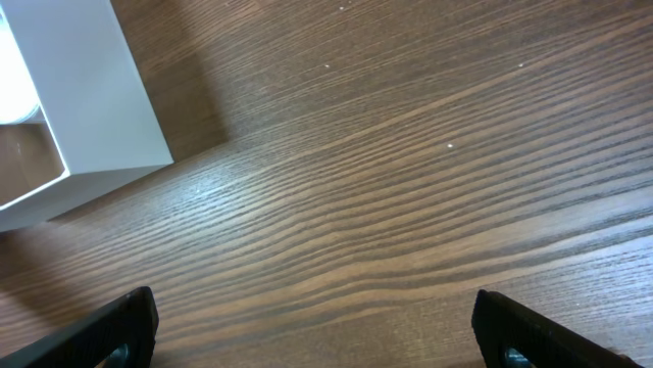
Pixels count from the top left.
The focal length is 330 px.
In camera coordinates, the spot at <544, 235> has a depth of 24.6cm.
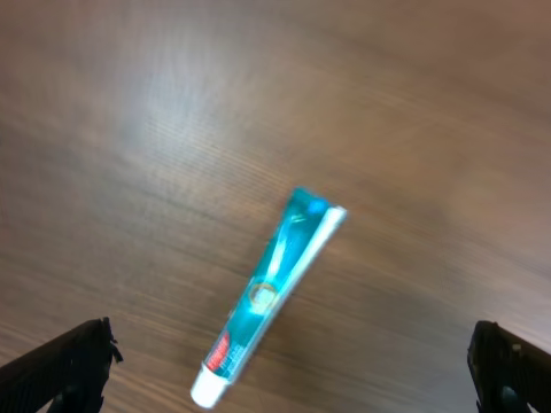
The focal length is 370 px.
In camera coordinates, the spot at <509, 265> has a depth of 22.8cm.
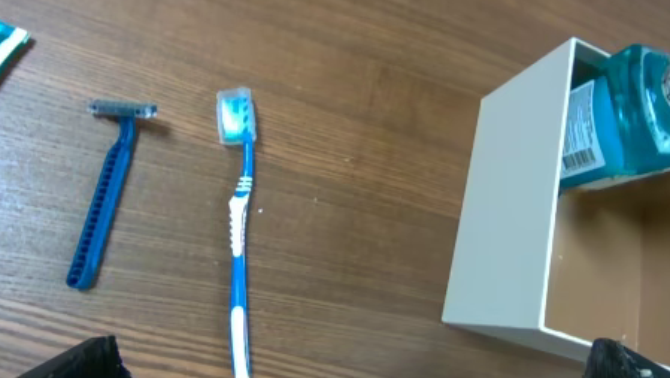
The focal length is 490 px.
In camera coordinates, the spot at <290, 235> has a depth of 32.1cm.
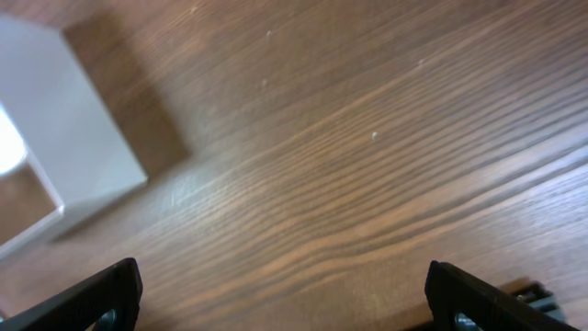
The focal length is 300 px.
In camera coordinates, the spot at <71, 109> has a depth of 27.7cm.
